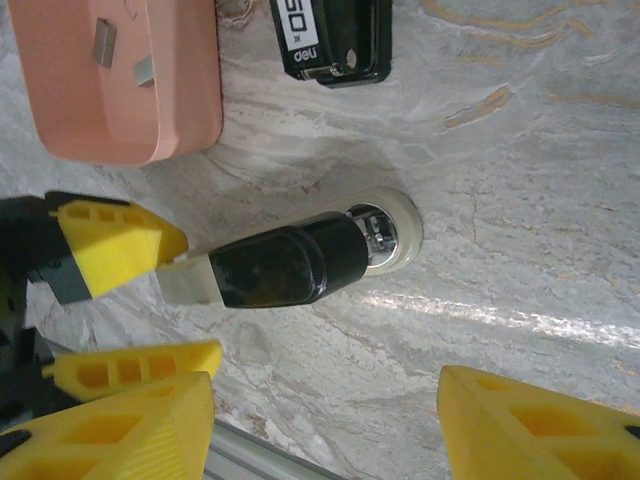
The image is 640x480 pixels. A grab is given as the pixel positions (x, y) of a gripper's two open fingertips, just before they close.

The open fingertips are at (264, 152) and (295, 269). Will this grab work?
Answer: No

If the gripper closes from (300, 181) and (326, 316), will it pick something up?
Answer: Yes

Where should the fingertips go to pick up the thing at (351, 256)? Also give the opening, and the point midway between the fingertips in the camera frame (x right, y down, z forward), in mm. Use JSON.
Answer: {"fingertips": [[287, 193], [324, 309]], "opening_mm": 50, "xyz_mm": [-6, 5, 160]}

